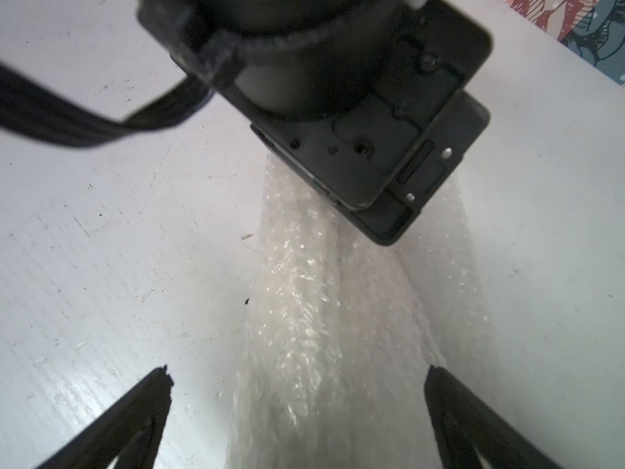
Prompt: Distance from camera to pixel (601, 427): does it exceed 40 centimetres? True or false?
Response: false

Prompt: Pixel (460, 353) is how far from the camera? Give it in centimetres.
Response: 18.1 centimetres

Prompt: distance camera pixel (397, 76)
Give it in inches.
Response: 3.4 inches

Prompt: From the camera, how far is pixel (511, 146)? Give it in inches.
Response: 9.9 inches

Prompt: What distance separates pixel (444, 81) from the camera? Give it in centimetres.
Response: 8.6 centimetres

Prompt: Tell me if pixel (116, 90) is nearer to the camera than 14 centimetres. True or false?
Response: false

